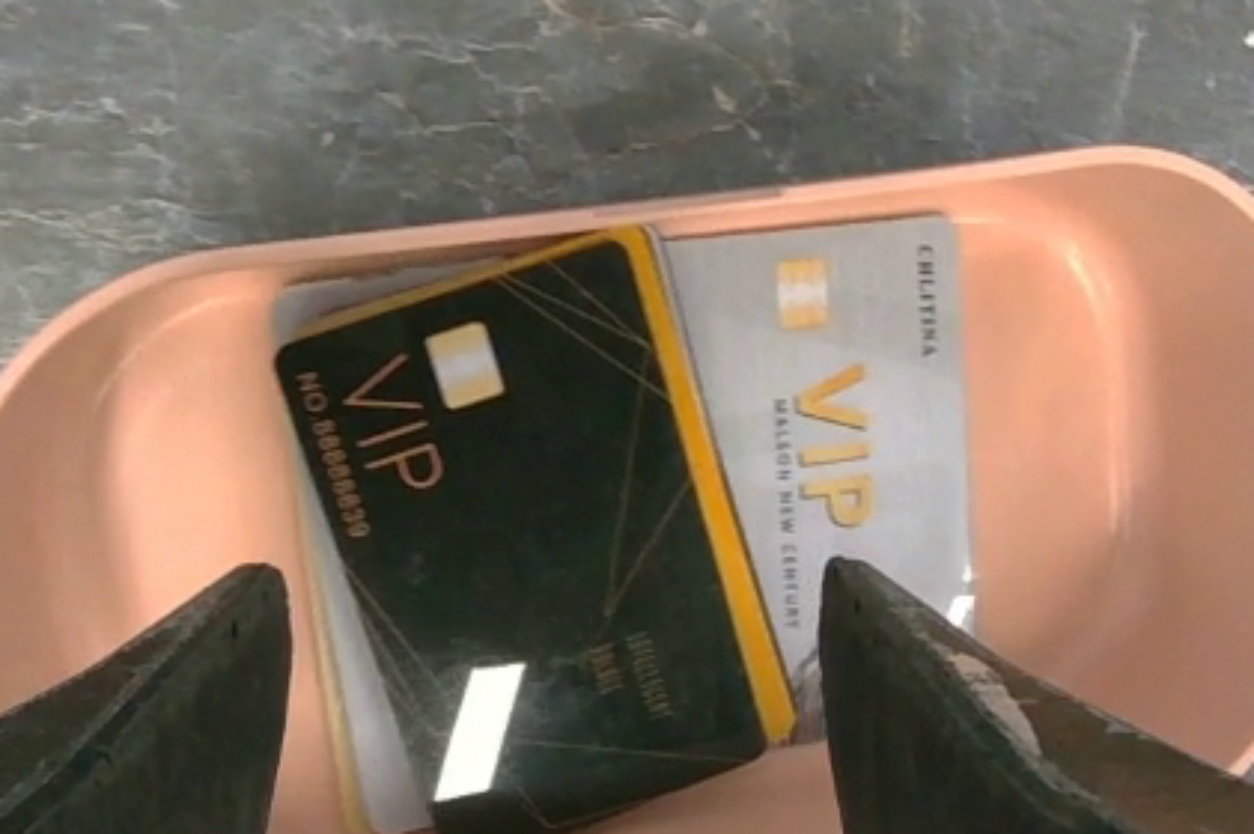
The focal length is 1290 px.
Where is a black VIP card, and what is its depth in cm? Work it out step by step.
Location: (504, 439)
Edges: (456, 280), (625, 805)
Size in pixels = √((625 - 456)² + (805 - 280)²) = 552 px
Real size ≈ 8.5 cm
Distance = focal length · real size / size in pixels = 1290 · 8.5 / 552 = 19.9 cm
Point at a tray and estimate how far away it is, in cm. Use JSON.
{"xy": [1145, 320], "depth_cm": 21.4}
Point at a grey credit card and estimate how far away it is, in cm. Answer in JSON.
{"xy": [820, 314], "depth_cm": 20.6}
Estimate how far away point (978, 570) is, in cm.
22.2
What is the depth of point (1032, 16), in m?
0.213
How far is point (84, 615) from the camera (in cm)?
18.9
